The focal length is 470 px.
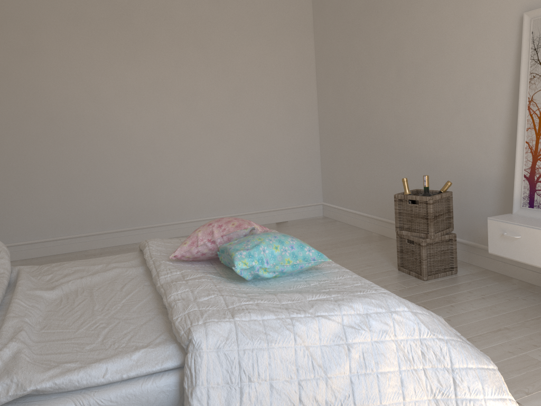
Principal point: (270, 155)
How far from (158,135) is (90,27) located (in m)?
1.16

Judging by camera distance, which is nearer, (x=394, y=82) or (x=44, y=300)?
(x=44, y=300)

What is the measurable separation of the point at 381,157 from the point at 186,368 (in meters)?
3.27

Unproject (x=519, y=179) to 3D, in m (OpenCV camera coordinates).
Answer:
(1.44, 0.14, 2.69)

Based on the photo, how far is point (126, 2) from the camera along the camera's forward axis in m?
4.38

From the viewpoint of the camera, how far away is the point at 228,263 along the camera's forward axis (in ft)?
5.88

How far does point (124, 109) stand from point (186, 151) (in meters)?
0.71

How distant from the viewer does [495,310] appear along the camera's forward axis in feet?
8.11

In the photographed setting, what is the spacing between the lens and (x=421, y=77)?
3579 millimetres

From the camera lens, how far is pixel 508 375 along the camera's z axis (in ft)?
6.09

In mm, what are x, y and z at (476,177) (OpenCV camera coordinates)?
(1396, 144, 3155)

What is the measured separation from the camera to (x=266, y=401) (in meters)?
1.16

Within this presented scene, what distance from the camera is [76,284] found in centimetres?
178

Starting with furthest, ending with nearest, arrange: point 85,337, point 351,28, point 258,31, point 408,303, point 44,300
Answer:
point 258,31
point 351,28
point 44,300
point 408,303
point 85,337

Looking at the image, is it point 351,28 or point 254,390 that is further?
point 351,28

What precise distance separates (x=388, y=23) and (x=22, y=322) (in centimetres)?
346

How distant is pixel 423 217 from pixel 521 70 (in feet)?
3.43

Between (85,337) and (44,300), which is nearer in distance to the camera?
(85,337)

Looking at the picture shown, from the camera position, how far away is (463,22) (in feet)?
10.3

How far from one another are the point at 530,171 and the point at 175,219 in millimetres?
3178

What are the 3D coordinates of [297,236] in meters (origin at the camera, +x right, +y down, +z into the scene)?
(0.25, 0.75, 4.35)

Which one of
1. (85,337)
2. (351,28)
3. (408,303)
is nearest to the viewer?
(85,337)

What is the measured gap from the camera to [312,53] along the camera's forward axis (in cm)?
513
